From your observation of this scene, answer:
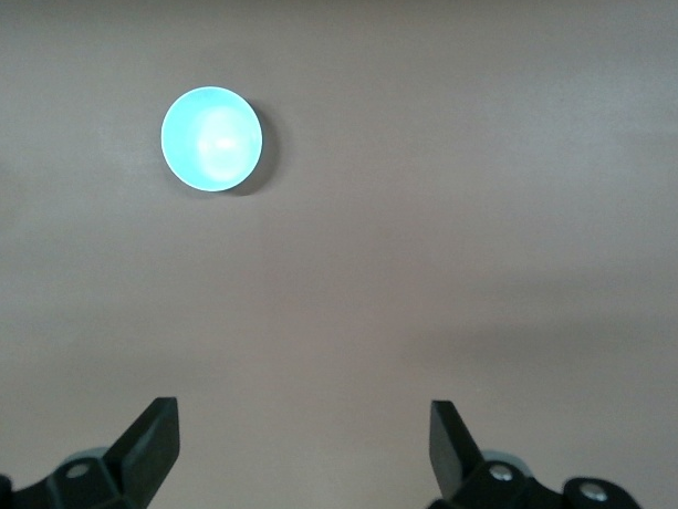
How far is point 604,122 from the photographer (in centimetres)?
52.5

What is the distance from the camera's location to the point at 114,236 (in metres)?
0.558

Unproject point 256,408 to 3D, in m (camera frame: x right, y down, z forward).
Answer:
(-0.113, 0.211, 0.582)

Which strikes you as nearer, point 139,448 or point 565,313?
point 139,448

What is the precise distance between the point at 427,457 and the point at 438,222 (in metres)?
0.321

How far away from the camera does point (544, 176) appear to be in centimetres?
53.4

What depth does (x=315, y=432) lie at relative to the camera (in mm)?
584

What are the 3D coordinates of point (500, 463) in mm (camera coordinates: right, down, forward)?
(41, 53, 108)

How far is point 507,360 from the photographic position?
1.849 ft

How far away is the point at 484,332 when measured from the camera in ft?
1.838

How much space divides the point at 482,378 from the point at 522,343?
70mm

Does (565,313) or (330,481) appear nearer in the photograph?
(565,313)

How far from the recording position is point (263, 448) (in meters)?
0.590

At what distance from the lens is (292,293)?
56.1cm

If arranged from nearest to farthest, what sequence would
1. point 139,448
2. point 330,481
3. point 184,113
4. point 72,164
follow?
point 139,448, point 184,113, point 72,164, point 330,481

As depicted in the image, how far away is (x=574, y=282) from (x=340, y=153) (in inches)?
13.52

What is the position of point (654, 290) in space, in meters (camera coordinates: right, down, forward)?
(0.406, 0.046, 0.547)

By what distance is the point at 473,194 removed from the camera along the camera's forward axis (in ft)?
1.770

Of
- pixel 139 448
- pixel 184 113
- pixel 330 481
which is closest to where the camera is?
pixel 139 448

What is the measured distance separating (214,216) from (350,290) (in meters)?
0.200

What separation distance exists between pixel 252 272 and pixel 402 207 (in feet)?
0.690

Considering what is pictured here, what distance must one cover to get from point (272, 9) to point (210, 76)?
11.2 cm
